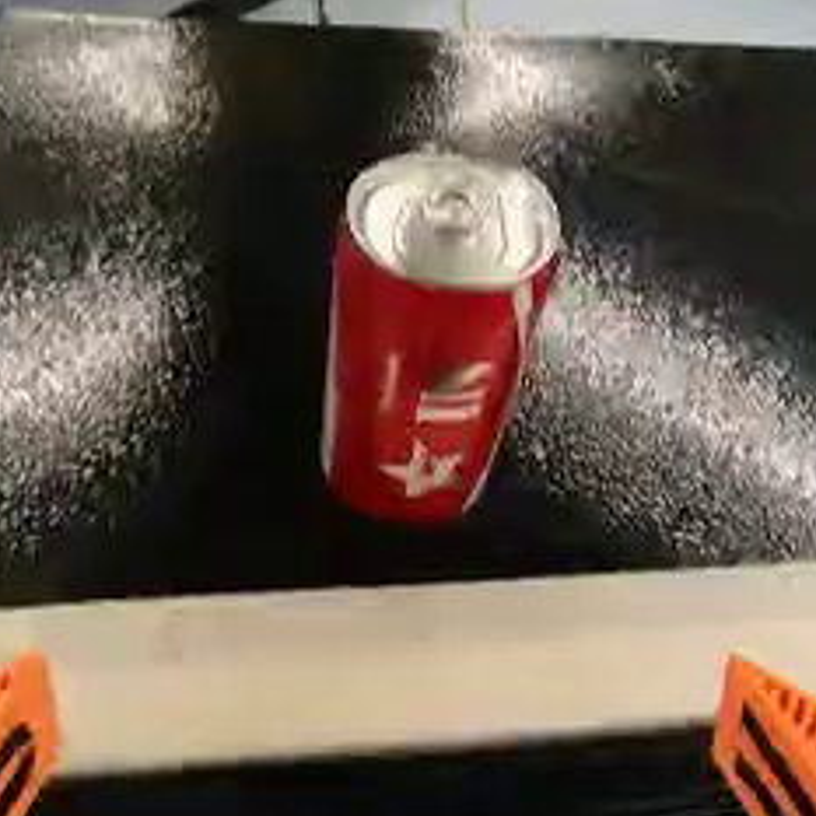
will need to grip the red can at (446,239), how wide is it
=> Close to 5.6 centimeters.
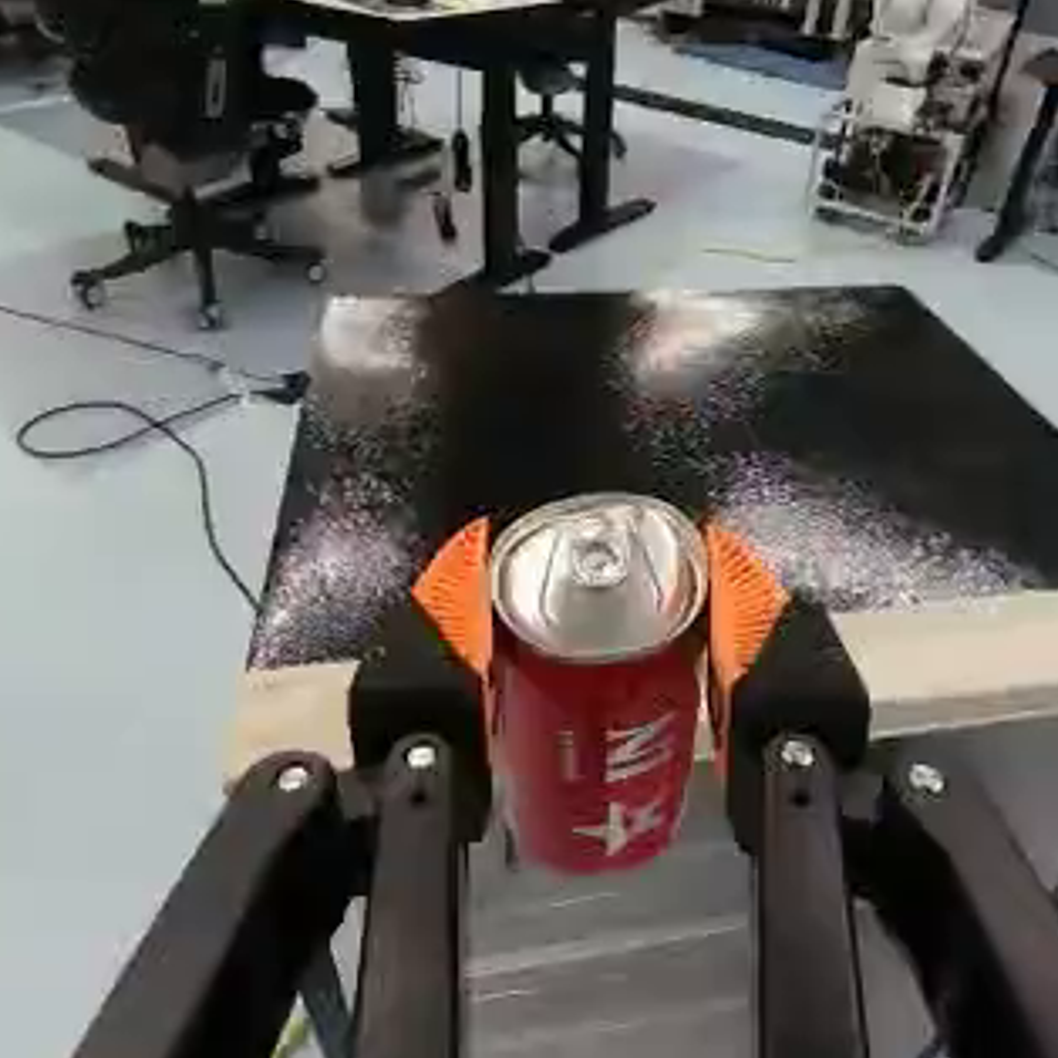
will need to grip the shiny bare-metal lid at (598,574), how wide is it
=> Close to 4.7 centimeters.
